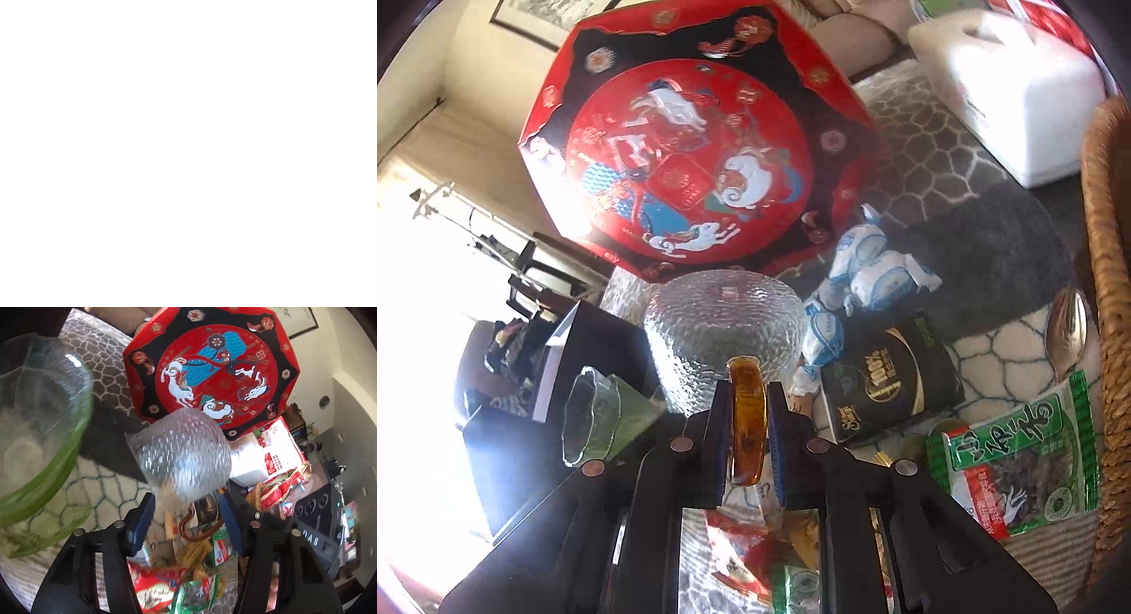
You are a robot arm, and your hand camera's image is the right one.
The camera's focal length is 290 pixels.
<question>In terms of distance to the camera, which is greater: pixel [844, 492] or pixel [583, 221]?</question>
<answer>Pixel [583, 221].</answer>
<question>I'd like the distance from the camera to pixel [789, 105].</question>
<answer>Roughly 0.121 m.</answer>
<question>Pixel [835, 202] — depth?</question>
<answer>Roughly 0.176 m.</answer>
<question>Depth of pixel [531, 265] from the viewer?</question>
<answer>Roughly 1.319 m.</answer>
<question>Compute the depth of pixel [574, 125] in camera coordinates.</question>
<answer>Roughly 0.122 m.</answer>
